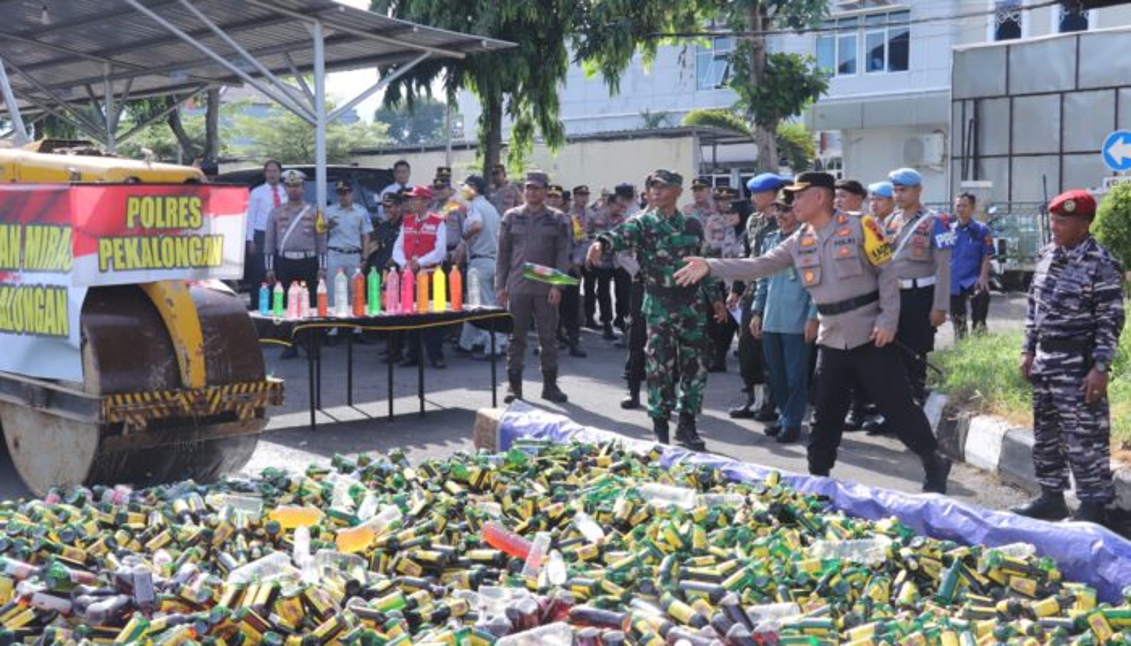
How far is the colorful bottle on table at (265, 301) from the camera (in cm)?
996.9
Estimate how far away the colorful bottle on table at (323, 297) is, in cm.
992.2
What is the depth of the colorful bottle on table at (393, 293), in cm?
1026.6
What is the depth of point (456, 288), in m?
10.617
